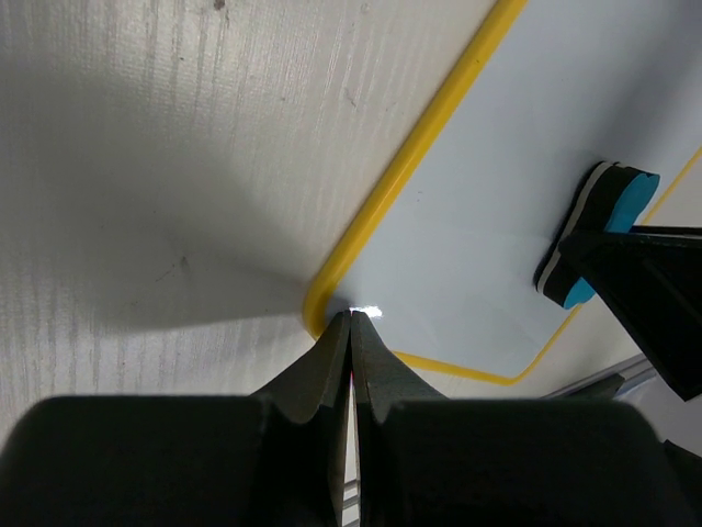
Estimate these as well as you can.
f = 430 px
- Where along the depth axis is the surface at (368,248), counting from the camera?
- 143 millimeters
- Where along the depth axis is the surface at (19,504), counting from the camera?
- 28 millimeters
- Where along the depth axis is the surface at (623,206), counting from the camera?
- 191 millimeters
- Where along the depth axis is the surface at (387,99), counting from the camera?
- 117 millimeters
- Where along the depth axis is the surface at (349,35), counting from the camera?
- 102 millimeters
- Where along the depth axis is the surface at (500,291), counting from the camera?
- 211 millimeters
